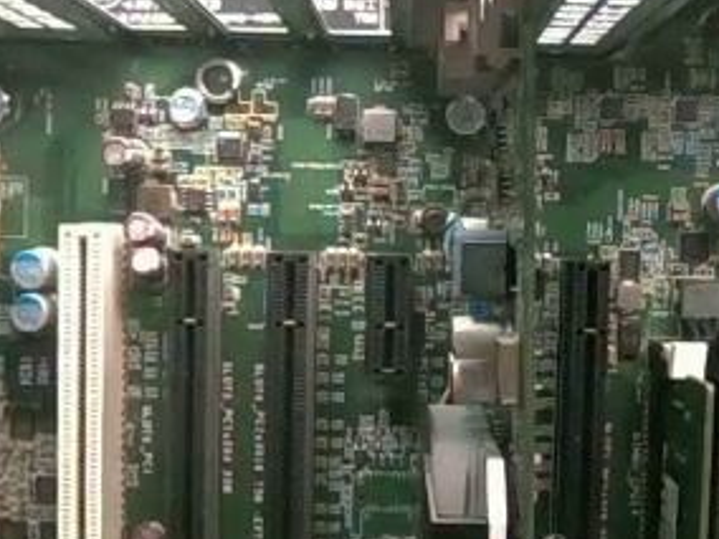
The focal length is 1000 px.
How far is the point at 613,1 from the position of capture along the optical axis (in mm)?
155

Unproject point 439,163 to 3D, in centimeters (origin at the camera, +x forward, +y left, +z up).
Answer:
(21.1, -1.7, 2.3)

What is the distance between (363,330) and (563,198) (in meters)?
0.051

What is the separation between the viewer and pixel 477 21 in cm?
16.2

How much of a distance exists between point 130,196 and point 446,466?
10.3cm

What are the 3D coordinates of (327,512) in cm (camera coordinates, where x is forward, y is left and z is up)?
(21.6, 0.7, -5.2)

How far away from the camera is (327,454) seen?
0.706 ft

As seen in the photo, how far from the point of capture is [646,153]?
208 mm

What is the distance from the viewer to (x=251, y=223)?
213 millimetres

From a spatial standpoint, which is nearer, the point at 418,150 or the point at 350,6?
the point at 350,6

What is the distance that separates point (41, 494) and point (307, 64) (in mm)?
108

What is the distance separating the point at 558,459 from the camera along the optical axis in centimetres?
20.9

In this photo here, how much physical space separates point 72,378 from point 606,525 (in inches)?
4.56

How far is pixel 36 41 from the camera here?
213 mm

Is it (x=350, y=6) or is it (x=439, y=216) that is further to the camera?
(x=439, y=216)

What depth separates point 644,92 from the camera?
0.679 ft

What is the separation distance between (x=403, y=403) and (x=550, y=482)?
0.035 meters

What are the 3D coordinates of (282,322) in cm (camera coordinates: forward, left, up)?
(21.3, 1.6, -1.1)

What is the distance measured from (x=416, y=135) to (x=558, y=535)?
8.8 cm

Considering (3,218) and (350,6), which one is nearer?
(350,6)

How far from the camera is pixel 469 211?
8.30 inches
